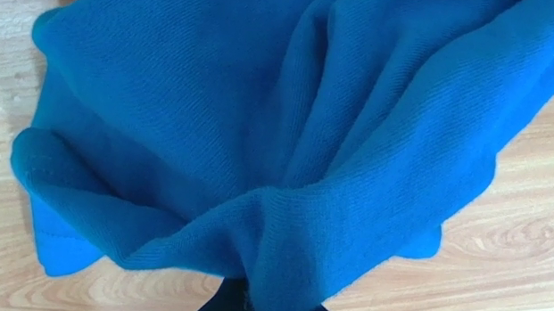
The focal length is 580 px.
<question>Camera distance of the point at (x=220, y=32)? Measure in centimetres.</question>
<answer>16.1 cm</answer>
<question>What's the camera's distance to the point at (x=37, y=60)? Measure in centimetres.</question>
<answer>19.2 cm</answer>
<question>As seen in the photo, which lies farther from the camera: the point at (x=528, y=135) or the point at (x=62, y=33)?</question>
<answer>the point at (x=528, y=135)</answer>
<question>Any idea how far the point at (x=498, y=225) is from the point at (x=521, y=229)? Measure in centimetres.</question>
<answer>1.7 cm</answer>
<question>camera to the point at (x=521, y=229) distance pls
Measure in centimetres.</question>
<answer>30.6 cm</answer>
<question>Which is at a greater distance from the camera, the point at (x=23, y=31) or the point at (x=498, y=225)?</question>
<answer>the point at (x=498, y=225)</answer>
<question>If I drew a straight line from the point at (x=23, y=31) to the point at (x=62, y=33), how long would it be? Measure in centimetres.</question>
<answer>4.0 cm</answer>
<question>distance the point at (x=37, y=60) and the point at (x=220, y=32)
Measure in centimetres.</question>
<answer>7.1 cm</answer>
